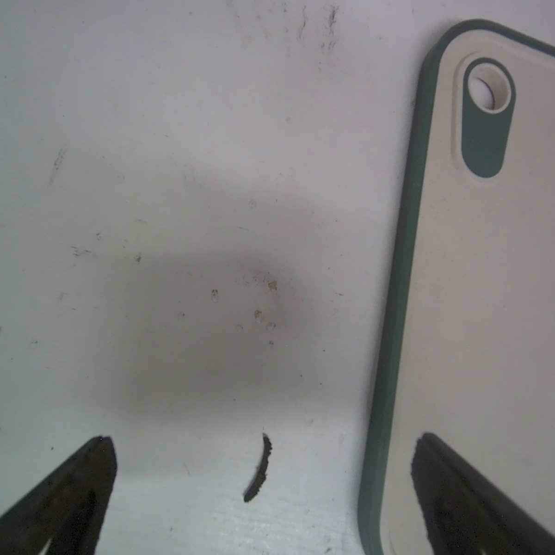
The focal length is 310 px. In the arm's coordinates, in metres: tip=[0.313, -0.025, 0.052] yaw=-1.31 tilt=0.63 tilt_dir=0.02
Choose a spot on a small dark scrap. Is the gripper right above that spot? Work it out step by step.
Small dark scrap: pixel (263, 470)
Going straight down, the gripper lands at: (250, 409)
Gap right in the image ≈ 0.005 m
Gap up in the image ≈ -0.024 m
Image right, in the arm's axes = (cos(yaw), sin(yaw)) = (cos(-1.31), sin(-1.31)) = (0.258, -0.966)
Image up, in the arm's axes = (-sin(yaw), cos(yaw)) = (0.966, 0.258)
Move = gap right * image right + gap up * image up = 0.005 * (0.258, -0.966) + (-0.024) * (0.966, 0.258) = (-0.022, -0.011) m
Target = tip + move = (0.313, -0.025) + (-0.022, -0.011) = (0.291, -0.036) m
Distance to move = sqrt((-0.022)^2 + (-0.011)^2) = 0.025 m
Lined up (within 0.02 m)? 0.025 >= 0.02, so no
